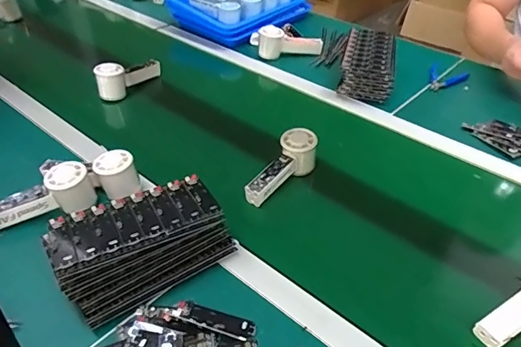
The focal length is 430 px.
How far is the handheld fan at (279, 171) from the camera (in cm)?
67.2
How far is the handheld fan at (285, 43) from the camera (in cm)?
102.2
